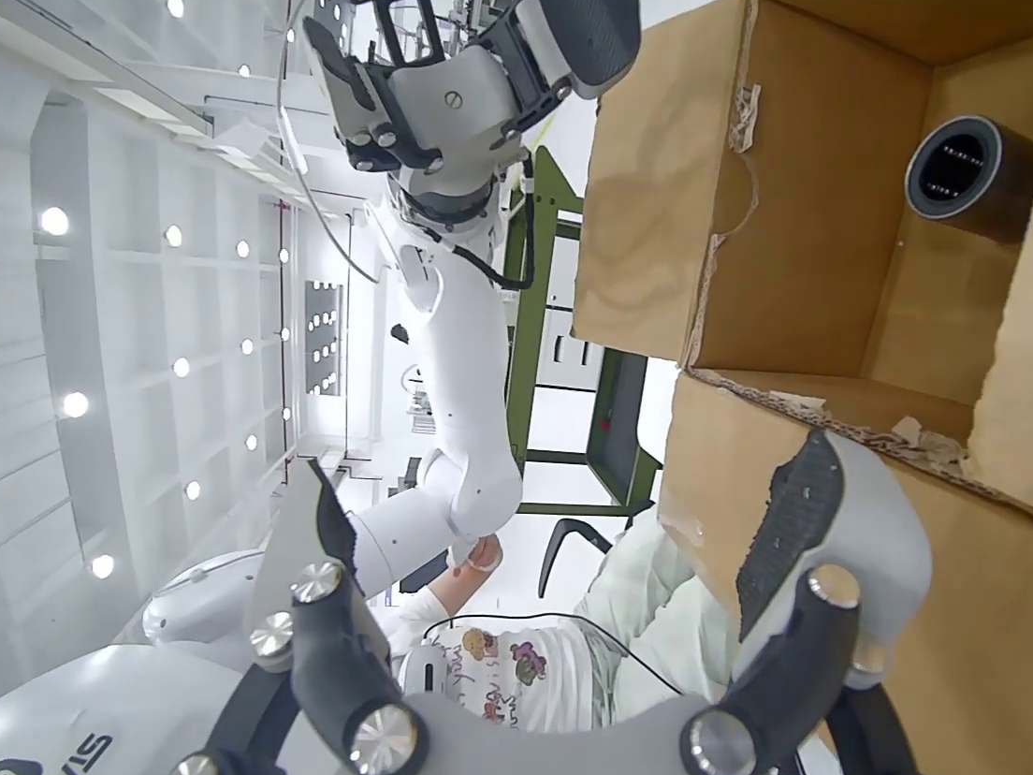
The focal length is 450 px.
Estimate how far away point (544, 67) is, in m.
0.20
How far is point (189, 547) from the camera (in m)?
4.94
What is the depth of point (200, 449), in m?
5.12
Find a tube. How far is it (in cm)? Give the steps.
Location: (960, 174)
Endpoints: (957, 228), (992, 120)
Apparent size = sqrt((992 - 957)^2 + (228 - 120)^2) = 114 px
Real size: about 5.0 cm
Distance = focal length * real size / apparent size = 450 * 5.0 / 114 = 19.7 cm
